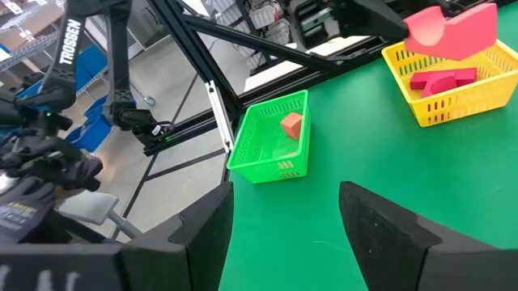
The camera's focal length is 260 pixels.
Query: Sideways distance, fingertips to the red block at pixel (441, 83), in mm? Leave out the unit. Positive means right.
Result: +223
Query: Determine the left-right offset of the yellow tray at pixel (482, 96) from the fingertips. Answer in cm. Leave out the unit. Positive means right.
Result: +23.5
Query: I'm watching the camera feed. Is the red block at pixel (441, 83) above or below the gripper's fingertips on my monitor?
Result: above
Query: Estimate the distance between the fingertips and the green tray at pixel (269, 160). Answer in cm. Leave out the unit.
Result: 23.7
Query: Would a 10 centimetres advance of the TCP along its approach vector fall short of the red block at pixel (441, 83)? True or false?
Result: true
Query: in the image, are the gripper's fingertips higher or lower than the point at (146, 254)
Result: higher
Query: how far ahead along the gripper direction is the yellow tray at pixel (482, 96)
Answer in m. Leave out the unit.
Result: 0.193
